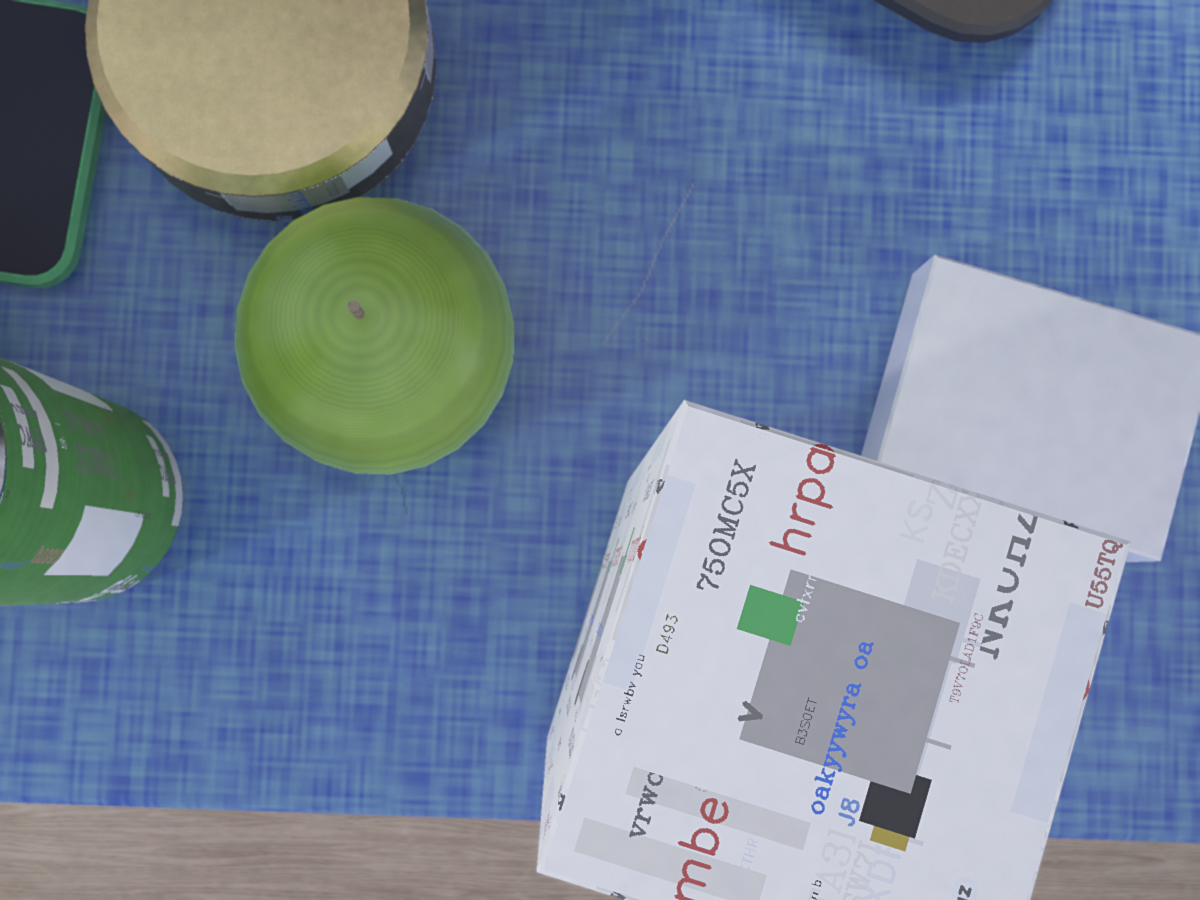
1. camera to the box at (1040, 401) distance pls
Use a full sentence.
The distance from the camera to the box at (1040, 401) is 37.7 cm.
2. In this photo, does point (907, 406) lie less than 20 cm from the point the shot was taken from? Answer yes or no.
No
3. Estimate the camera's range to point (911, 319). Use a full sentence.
In this image, the depth of point (911, 319) is roughly 38.6 cm.
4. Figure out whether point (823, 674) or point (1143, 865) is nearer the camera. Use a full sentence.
Comparing how far point (1143, 865) and point (823, 674) are from the camera, the nearer is point (823, 674).
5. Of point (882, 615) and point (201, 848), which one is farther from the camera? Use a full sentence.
Between point (201, 848) and point (882, 615), the more distant from the lens is point (201, 848).
